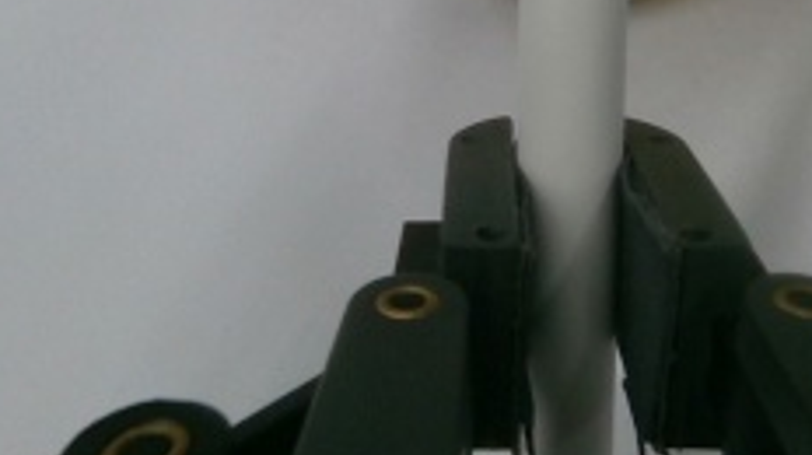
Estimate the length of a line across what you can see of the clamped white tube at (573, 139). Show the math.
Actual size: about 1.2 cm
Edges: (521, 139), (622, 140)
Size in pixels = sqrt((622 - 521)^2 + (140 - 139)^2) = 101 px
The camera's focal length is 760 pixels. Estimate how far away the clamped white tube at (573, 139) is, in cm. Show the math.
Depth = focal length * actual size / size in pixels = 760 * 1.2 / 101 = 9.0 cm
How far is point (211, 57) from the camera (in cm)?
23.3
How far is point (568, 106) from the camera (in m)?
0.085
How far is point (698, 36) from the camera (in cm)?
18.9
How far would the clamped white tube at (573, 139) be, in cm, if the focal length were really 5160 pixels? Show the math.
Depth = focal length * actual size / size in pixels = 5160 * 1.2 / 101 = 61.3 cm
